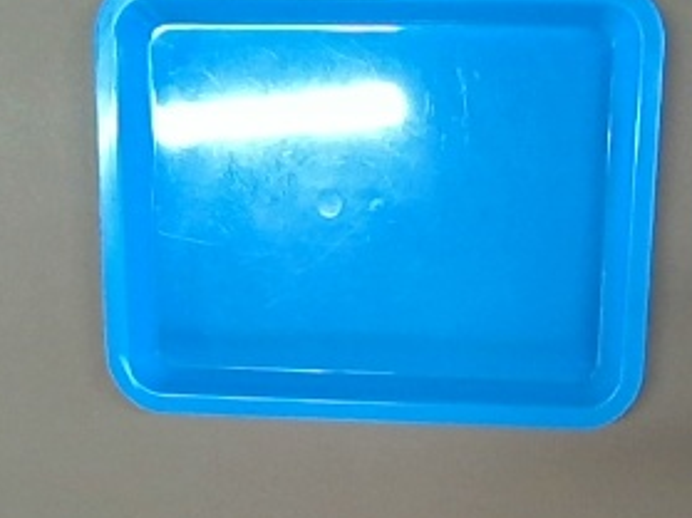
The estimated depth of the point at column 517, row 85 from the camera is 0.588 m.
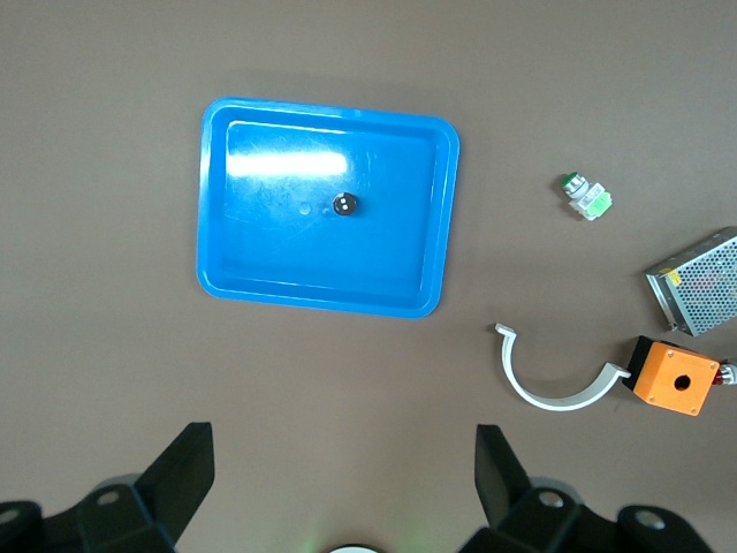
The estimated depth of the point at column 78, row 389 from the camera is 0.671 m.
